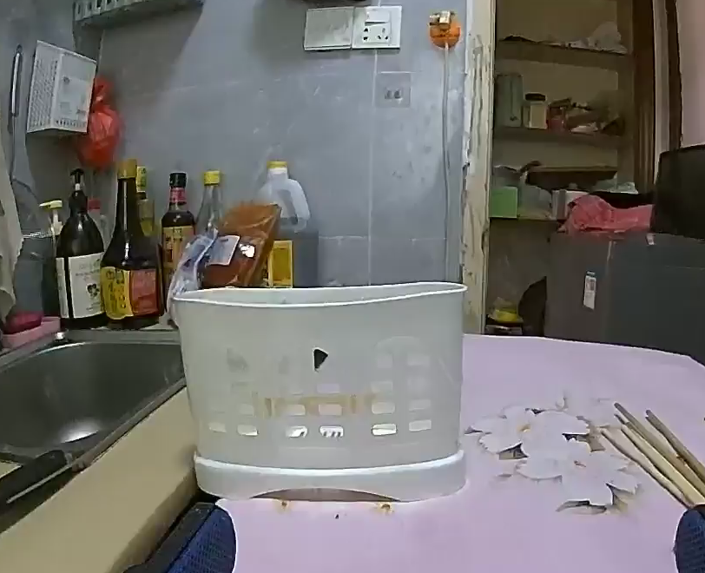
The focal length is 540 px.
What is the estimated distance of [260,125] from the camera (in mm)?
943

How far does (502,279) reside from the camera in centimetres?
219.4

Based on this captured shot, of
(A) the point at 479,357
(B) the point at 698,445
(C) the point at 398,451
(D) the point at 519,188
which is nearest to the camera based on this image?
(C) the point at 398,451

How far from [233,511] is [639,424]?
33.4 cm

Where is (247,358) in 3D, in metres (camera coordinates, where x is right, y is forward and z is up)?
(-0.063, 0.314, -0.041)

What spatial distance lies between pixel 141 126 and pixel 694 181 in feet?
5.004

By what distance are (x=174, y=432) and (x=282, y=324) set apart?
18.2cm

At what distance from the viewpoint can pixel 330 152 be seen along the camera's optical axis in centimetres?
93.1

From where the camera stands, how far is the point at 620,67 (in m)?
1.995

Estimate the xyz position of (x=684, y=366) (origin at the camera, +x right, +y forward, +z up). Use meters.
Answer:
(0.409, 0.564, -0.092)

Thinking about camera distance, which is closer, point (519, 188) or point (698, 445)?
point (698, 445)

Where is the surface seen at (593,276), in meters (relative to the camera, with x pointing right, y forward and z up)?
(0.628, 1.304, 0.037)

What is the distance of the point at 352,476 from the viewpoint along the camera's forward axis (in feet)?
1.025

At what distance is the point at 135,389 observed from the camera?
2.422ft

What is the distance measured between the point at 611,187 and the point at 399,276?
1.489 m

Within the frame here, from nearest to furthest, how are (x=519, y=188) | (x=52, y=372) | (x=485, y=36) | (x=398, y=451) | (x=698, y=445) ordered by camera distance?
(x=398, y=451)
(x=698, y=445)
(x=52, y=372)
(x=485, y=36)
(x=519, y=188)

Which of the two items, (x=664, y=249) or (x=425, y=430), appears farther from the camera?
(x=664, y=249)

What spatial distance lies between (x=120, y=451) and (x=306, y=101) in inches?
28.21

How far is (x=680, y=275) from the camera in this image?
120.5cm

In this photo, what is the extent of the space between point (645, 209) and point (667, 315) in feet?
2.176

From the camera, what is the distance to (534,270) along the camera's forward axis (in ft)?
7.080

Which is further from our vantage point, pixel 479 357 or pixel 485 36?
pixel 485 36

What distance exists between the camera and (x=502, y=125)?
2088mm
